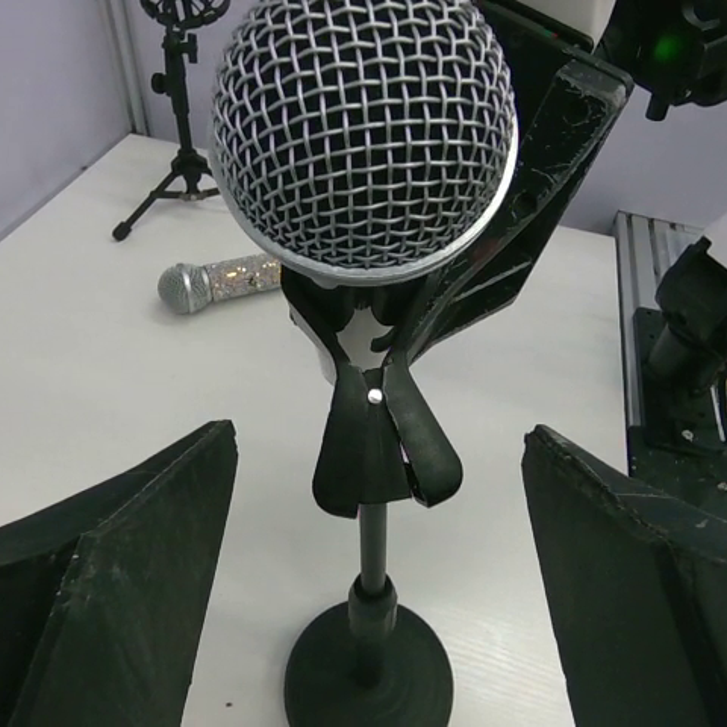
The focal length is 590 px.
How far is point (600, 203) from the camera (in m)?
0.82
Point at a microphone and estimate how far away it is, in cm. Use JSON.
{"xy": [190, 288], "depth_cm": 58.2}
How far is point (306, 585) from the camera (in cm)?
43.1
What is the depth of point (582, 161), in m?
0.19
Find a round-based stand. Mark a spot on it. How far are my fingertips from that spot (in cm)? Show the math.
Where the fingertips would meet: pixel (374, 440), depth: about 14.9 cm
Round-based stand: pixel (412, 695), depth: about 37.4 cm
Forward = object depth - fingertip depth = 37.4 - 14.9 = 22.5 cm
Right of the fingertips: about 2.6 cm
Down from the fingertips: about 19.2 cm
Distance = sqrt(forward^2 + right^2 + down^2) = sqrt(22.5^2 + 2.6^2 + 19.2^2) = 29.7 cm
